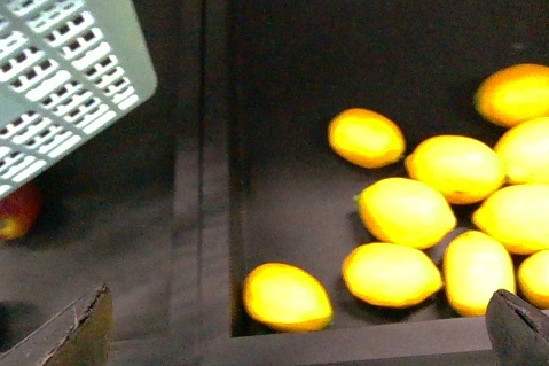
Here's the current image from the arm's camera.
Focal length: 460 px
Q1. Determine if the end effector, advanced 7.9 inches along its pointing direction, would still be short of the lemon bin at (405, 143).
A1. Yes

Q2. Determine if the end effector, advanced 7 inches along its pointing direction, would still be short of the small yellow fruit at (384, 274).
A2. Yes

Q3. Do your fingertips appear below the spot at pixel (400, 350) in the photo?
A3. No

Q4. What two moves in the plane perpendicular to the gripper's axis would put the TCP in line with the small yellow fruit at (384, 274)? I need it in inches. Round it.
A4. 4 inches right; 7 inches down

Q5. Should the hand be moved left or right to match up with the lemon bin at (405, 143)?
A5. Right

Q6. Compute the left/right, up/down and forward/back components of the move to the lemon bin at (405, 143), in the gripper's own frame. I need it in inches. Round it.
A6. 6 inches right; 5 inches down; 15 inches forward

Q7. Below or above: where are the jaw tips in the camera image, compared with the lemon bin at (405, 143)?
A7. Below

